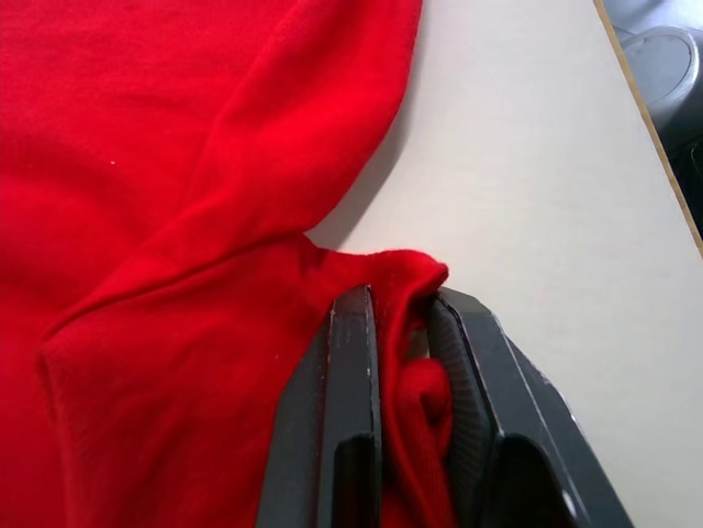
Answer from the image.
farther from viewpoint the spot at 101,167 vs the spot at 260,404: The spot at 101,167.
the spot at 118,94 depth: 5.2 in.
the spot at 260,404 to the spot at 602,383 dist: 2.9 in.
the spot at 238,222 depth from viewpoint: 3.9 in.
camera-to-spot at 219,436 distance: 3.2 in.
